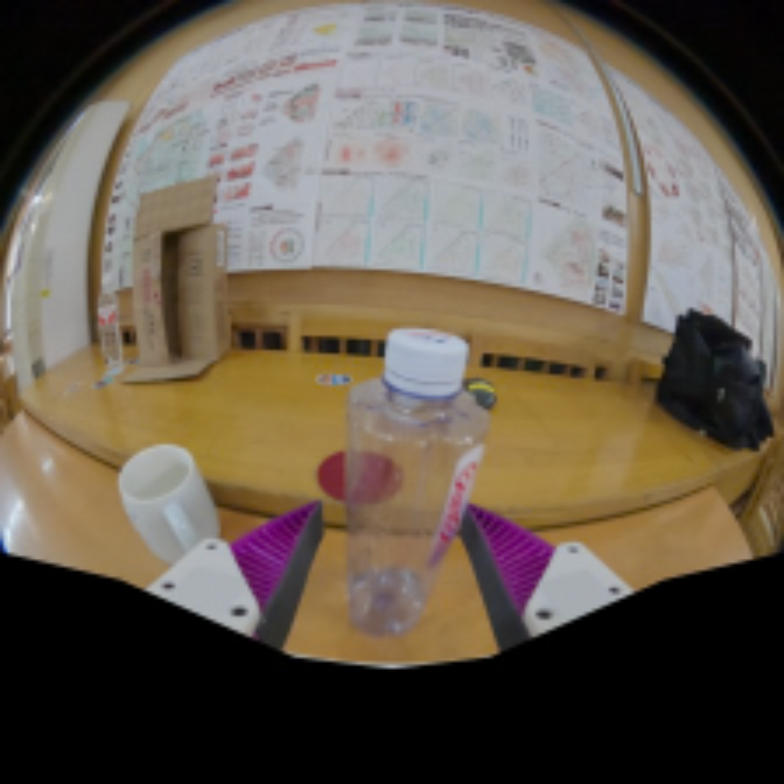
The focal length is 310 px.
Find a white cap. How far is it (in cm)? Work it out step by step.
Position in the image: (421, 362)
Edge pixels: (386, 364), (463, 364)
Size in pixels = 463 − 386 = 77 px
Actual size ≈ 2.9 cm
Distance from the camera = focal length × actual size / size in pixels = 310 × 2.9 / 77 = 11.7 cm
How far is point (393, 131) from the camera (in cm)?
51.1
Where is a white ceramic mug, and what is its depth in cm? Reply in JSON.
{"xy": [176, 498], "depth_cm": 18.3}
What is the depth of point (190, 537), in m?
0.17
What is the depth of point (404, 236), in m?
0.62
